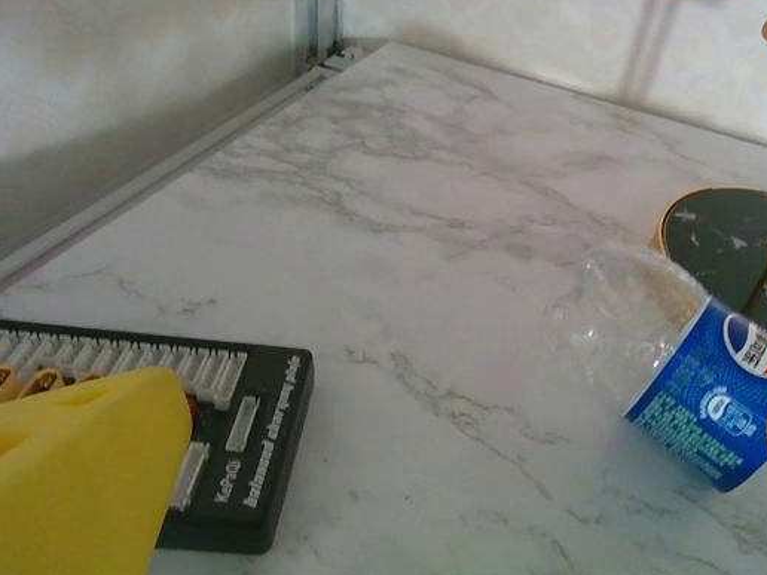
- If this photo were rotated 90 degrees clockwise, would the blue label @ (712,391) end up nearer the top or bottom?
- Bottom.
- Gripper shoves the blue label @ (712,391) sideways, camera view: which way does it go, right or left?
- Right.
